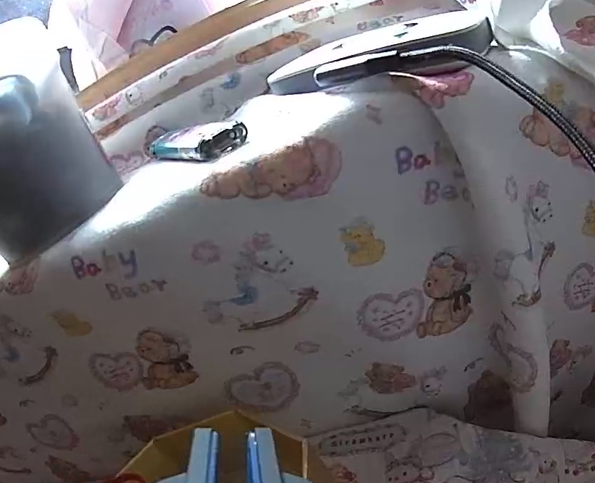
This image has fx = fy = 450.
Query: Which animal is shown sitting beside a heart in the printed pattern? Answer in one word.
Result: Bear
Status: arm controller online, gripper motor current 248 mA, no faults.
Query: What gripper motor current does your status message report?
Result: 248 mA
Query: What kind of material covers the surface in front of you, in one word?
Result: Fabric
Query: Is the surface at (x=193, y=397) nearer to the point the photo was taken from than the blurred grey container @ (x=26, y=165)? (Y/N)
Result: N
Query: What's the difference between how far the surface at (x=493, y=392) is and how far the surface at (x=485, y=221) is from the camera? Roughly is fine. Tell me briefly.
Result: Approximately 6 centimeters.
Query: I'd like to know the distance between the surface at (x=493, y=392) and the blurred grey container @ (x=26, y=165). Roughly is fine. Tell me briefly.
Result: Around 25 centimeters, point to point.
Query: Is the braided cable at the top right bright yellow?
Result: No, the braided cable is dark, not bright yellow.
